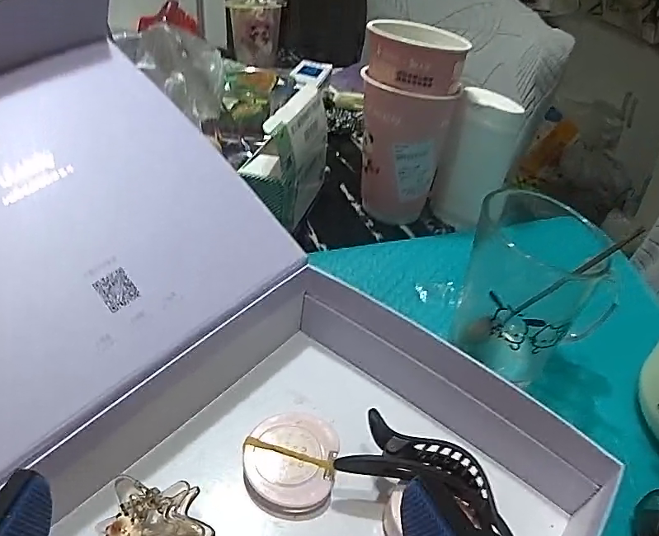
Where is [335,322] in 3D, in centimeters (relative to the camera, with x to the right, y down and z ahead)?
(0.4, 3.4, 31.6)

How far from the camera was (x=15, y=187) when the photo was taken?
9.11 inches

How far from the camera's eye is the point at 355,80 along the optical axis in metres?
0.672

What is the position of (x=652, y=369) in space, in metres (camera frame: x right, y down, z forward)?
(0.241, 0.062, 0.311)

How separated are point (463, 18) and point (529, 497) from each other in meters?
0.679

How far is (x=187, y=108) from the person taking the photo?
36.7cm

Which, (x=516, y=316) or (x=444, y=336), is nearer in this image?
(x=516, y=316)

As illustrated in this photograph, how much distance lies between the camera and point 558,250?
1.038 feet

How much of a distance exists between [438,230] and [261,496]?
0.315 m

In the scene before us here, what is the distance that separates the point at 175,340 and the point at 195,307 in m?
0.022

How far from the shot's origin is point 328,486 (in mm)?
242

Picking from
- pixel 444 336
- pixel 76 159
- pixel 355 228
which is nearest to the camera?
pixel 76 159

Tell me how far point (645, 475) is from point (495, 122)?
0.299 meters

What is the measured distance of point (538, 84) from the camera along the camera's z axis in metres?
0.530

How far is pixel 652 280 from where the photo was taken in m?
0.524

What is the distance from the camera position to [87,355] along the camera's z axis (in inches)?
8.43

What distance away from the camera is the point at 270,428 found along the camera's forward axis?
26.2 cm

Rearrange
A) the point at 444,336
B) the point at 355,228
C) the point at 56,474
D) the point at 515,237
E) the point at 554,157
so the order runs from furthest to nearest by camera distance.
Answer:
the point at 554,157
the point at 355,228
the point at 444,336
the point at 515,237
the point at 56,474

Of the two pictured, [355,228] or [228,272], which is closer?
[228,272]

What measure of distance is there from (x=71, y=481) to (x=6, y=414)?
50 millimetres

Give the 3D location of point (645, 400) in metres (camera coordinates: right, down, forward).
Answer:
(0.236, 0.083, 0.309)

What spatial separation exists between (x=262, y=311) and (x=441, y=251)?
196 millimetres

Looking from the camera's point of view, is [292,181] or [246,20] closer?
[292,181]
